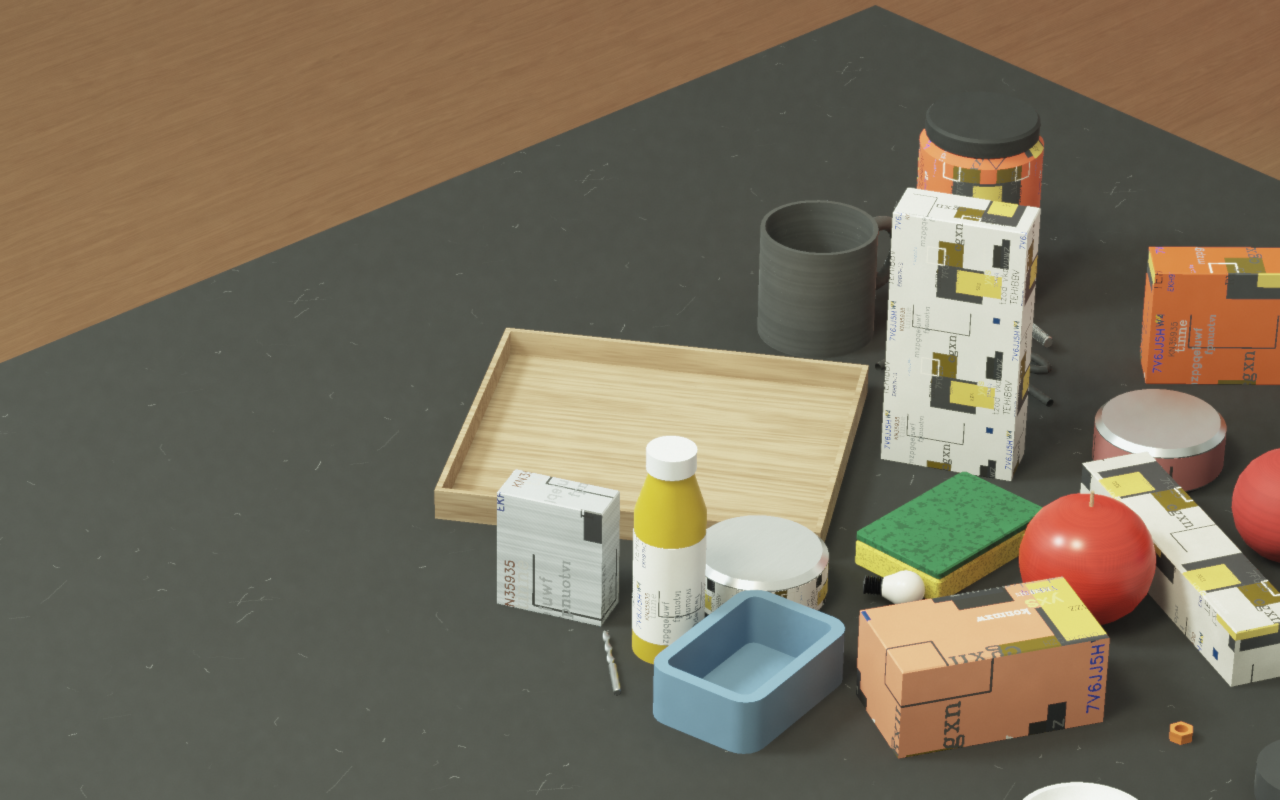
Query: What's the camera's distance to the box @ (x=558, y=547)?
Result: Roughly 2.63 m.
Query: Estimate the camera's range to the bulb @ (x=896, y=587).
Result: Roughly 2.66 m.
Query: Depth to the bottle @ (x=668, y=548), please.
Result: Roughly 2.57 m.
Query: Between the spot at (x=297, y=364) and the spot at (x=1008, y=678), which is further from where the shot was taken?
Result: The spot at (x=297, y=364).
